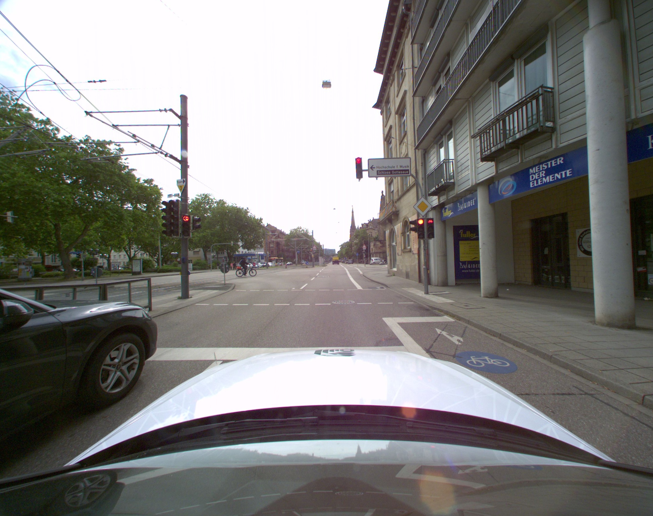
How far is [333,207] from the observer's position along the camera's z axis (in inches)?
1463

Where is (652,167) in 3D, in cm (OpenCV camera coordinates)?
(892, -242, 677)

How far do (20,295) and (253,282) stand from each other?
15054 millimetres

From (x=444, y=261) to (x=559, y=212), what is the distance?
4.61m

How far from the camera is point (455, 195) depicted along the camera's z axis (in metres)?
10.7

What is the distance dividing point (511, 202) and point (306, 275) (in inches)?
673

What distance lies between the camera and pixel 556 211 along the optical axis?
9.74 m

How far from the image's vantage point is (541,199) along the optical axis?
1042 centimetres

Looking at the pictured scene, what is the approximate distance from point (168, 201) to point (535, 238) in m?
15.7

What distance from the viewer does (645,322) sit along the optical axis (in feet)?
15.6

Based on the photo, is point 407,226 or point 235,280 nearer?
point 407,226

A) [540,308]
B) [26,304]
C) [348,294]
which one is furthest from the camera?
[348,294]

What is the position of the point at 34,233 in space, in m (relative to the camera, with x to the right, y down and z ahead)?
(-43.63, -3.31, 35.90)

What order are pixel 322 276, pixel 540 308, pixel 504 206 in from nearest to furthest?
pixel 540 308 → pixel 504 206 → pixel 322 276

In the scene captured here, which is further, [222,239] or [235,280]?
[222,239]

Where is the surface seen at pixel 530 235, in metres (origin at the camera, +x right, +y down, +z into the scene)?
(9.04, -0.95, 11.09)

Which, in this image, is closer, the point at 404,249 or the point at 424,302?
the point at 424,302

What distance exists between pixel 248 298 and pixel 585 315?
9659 millimetres

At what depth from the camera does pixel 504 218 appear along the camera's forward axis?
12.1 metres

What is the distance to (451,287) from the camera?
1132cm

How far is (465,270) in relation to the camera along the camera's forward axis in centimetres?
1224

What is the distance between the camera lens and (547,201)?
10.1 m

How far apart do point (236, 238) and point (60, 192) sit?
4399cm
